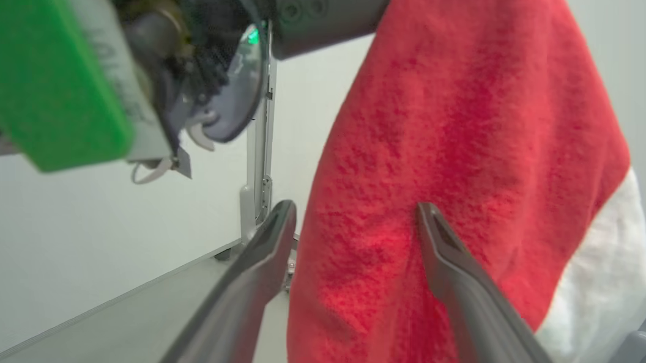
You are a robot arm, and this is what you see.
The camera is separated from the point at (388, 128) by 98 millimetres.
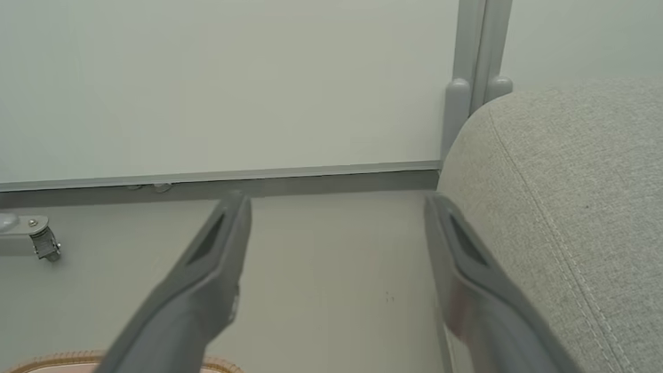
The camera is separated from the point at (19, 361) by 619 millimetres.
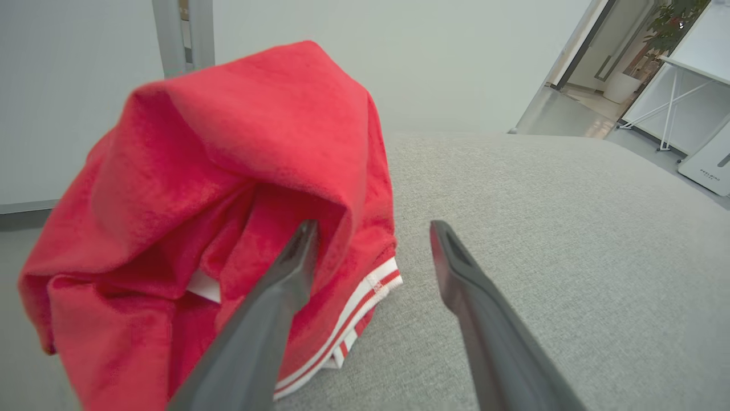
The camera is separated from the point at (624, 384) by 178 millimetres.
